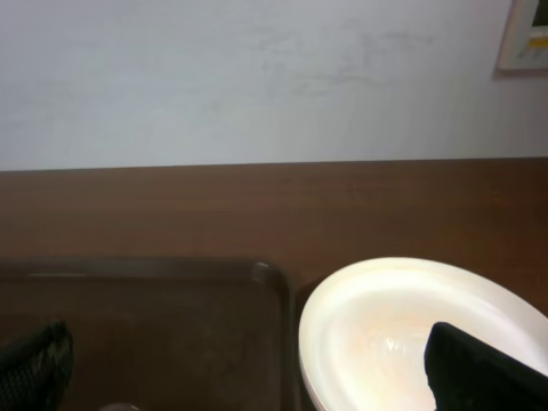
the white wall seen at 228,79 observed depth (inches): 22.1
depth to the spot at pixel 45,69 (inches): 21.4
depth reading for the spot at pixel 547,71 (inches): 22.1
